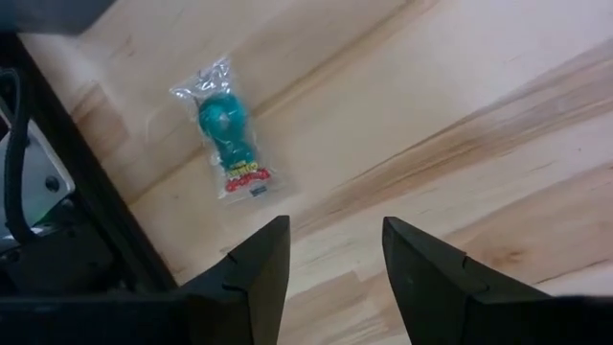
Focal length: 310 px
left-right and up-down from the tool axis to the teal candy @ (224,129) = 5 cm to the left, then 2 cm up.
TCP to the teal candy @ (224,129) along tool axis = 6 cm.
